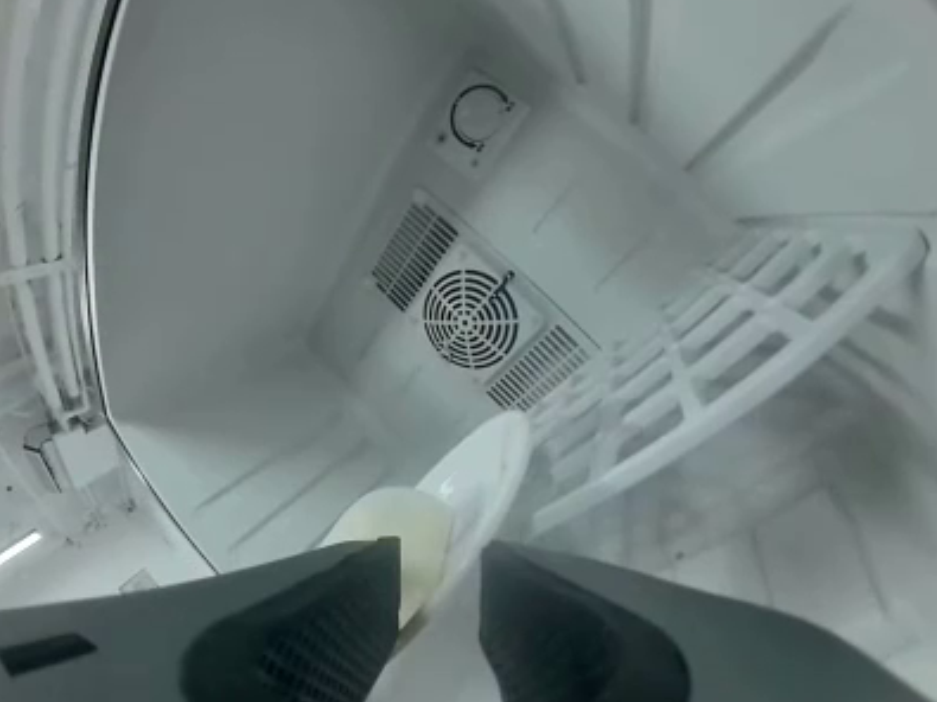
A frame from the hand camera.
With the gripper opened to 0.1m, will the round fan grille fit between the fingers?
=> Yes.
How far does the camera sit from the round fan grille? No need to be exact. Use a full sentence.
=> In camera coordinates, the round fan grille has a depth of 0.27m.
